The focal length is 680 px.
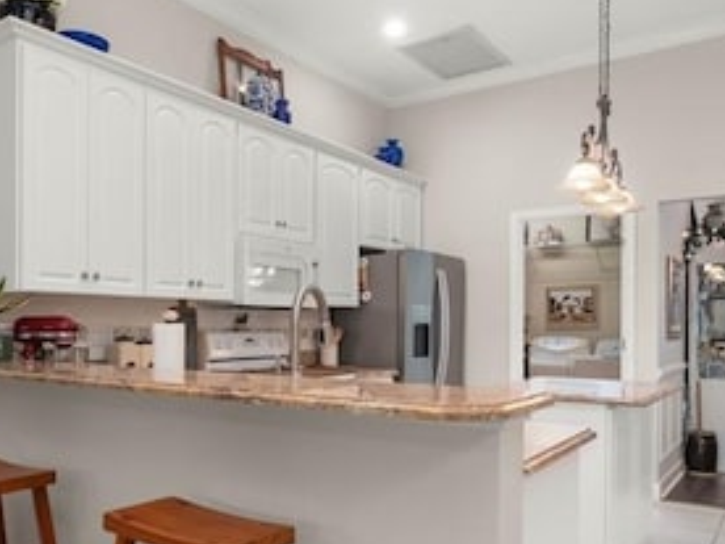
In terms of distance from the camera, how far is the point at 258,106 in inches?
173

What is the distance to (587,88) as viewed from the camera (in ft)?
16.9

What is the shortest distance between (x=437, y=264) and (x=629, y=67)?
1895 millimetres

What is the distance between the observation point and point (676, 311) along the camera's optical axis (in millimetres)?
5757

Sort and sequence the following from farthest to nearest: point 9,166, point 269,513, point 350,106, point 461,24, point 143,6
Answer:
point 350,106, point 461,24, point 143,6, point 9,166, point 269,513

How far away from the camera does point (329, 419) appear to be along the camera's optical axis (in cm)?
164

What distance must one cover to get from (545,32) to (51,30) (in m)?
3.18

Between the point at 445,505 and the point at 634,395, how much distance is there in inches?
78.8

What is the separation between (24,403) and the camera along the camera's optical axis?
2392mm

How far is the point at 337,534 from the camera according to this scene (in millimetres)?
1619

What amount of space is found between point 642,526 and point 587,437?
1.93 m

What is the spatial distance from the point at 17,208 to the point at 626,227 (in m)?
3.90

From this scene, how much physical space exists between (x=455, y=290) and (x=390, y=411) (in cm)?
421

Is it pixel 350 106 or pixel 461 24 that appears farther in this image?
pixel 350 106

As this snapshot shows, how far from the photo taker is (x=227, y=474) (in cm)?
182

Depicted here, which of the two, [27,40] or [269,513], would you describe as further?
[27,40]

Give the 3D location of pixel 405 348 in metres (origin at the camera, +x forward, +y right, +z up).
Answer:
(4.99, 0.30, -0.57)

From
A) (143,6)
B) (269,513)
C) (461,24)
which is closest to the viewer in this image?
(269,513)

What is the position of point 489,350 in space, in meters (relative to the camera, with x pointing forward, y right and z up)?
(5.46, 0.99, -0.64)

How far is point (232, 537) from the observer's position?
1489 millimetres

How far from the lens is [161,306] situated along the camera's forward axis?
12.9 ft

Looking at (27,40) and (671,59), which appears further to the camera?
(671,59)

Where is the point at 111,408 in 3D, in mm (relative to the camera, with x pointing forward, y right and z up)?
(2096, -800, -437)
